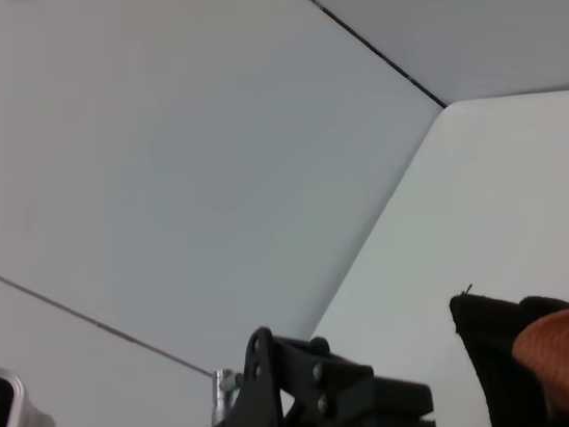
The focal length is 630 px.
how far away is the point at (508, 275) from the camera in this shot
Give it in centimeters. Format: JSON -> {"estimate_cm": 52.4}
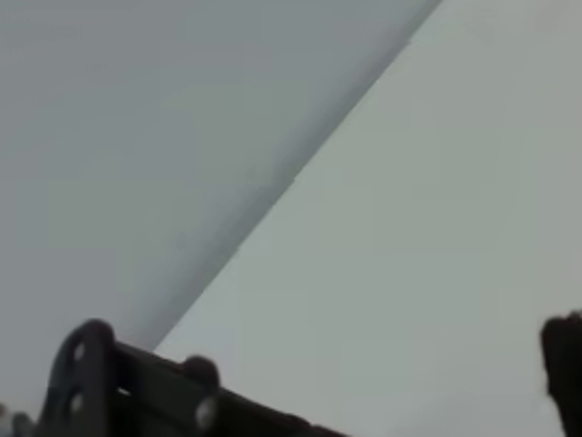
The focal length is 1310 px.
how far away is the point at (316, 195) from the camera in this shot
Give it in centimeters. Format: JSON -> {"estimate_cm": 71.4}
